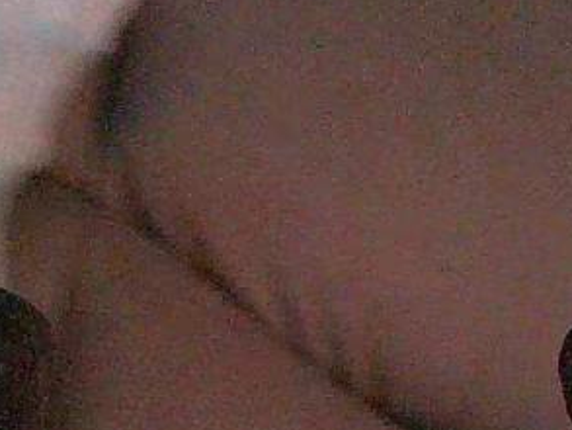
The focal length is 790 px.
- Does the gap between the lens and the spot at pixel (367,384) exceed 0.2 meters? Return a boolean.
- true
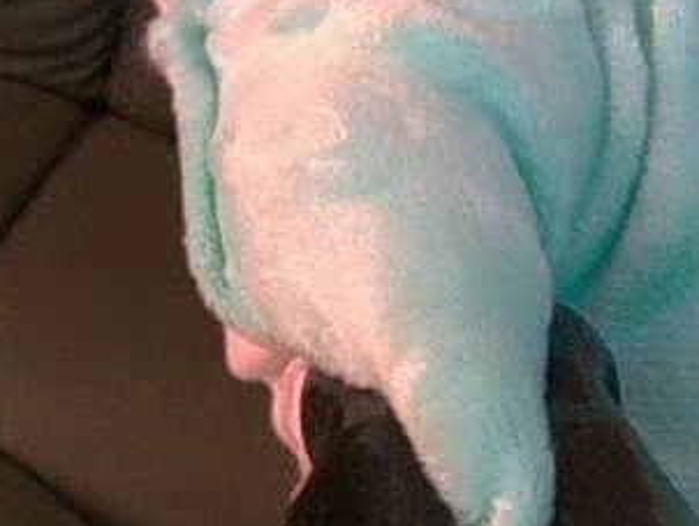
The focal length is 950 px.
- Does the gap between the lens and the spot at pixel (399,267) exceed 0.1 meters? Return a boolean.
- false
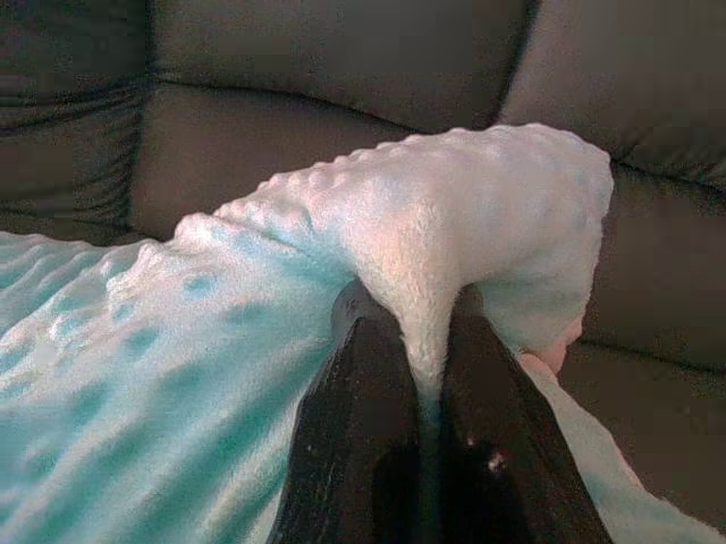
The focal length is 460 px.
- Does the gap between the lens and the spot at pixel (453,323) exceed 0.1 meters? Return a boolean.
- false
